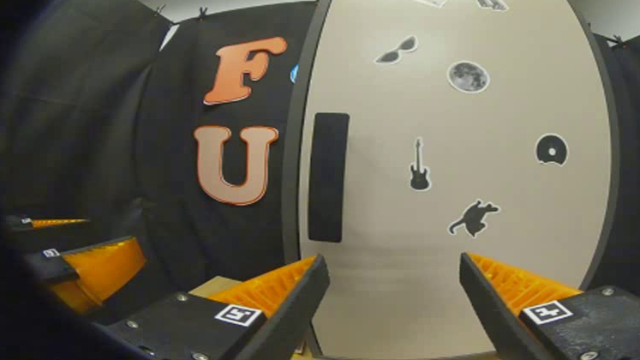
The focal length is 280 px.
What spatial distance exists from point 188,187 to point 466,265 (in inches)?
25.36

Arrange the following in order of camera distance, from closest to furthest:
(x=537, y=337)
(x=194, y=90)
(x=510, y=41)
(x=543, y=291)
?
(x=537, y=337) → (x=543, y=291) → (x=510, y=41) → (x=194, y=90)

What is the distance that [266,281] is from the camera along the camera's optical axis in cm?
11.9

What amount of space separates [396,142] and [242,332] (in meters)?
0.20

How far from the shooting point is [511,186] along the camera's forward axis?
20.4cm

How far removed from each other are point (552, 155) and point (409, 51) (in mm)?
187

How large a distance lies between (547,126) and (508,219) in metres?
0.12

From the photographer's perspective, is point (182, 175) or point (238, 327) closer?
point (238, 327)

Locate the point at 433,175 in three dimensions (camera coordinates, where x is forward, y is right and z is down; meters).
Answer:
(0.219, 0.097, -0.004)

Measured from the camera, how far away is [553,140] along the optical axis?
0.19 meters

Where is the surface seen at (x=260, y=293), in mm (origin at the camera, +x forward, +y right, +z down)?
(108, -29, 56)

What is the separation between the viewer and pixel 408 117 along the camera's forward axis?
222 millimetres

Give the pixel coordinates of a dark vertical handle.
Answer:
(328, 177)

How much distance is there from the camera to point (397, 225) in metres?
0.23

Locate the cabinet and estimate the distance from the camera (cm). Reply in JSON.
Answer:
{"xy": [458, 241], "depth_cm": 21.8}

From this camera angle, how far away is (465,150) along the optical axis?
21.2 centimetres

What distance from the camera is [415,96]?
22.0cm

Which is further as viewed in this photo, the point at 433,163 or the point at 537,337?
the point at 433,163

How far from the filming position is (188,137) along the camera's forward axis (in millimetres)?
614
